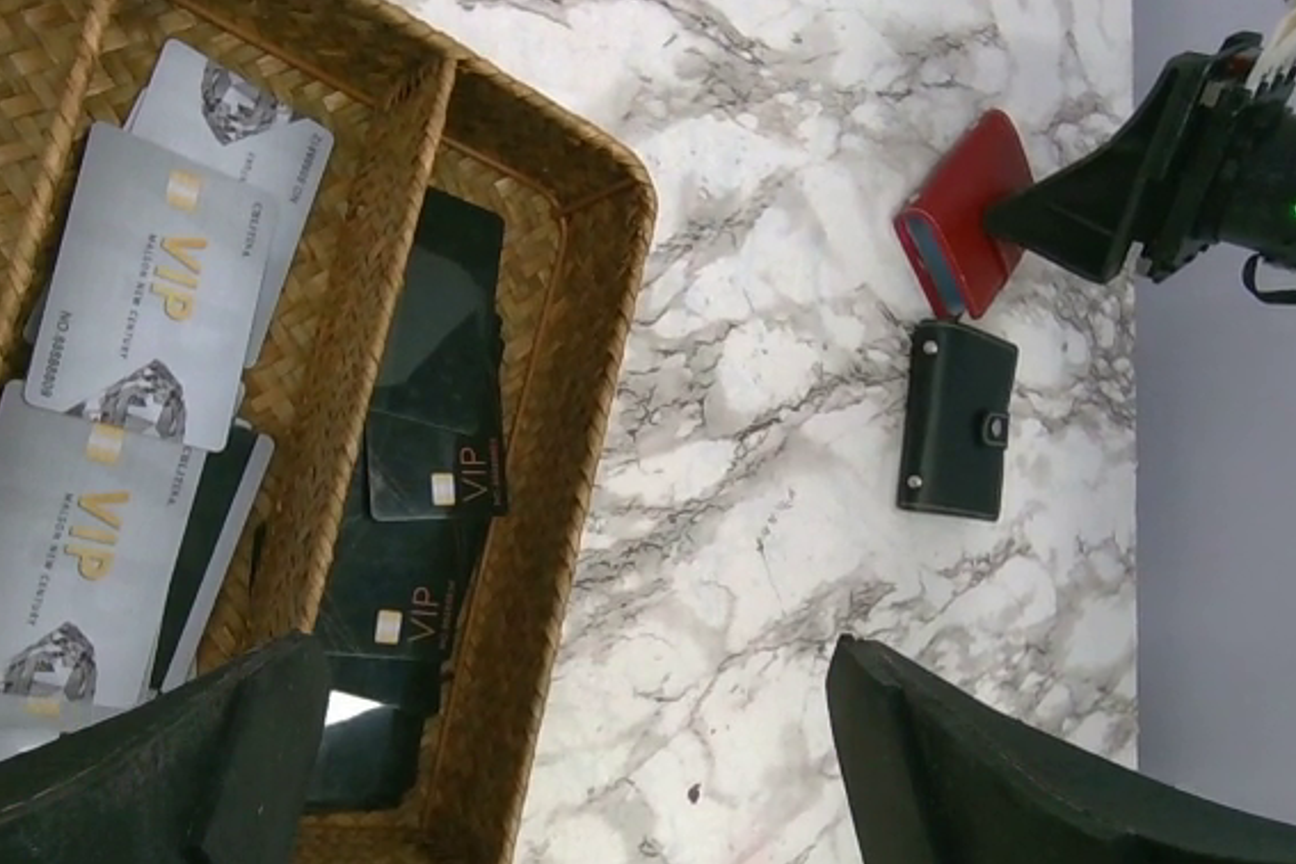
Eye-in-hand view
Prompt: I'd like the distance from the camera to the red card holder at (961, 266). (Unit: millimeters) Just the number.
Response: 478

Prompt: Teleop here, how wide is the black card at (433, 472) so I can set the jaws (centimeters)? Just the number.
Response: 3.2

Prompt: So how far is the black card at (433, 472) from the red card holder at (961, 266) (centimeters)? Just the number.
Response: 32.2

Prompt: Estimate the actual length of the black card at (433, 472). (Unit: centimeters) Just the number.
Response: 5.0

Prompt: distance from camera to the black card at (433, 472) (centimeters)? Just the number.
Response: 31.7

